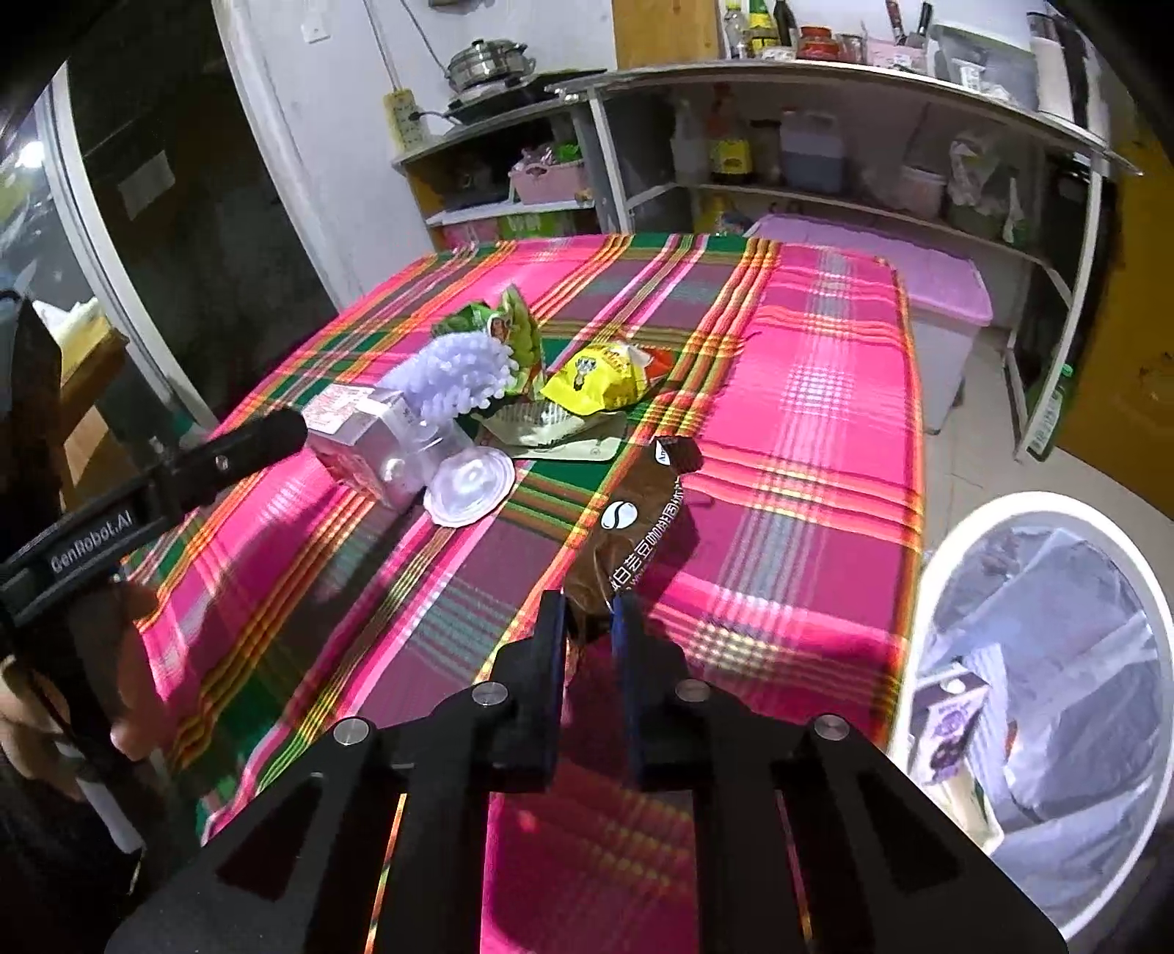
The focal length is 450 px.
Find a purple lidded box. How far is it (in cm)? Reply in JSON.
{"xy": [918, 272], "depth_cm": 61.8}
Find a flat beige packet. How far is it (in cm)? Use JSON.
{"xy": [558, 434], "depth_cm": 21.3}
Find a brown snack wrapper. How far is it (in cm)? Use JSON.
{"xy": [639, 522], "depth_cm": 13.5}
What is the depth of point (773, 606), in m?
0.142
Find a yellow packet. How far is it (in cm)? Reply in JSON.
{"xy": [599, 375], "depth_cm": 20.8}
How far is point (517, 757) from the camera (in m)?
0.068
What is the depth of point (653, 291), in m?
0.309
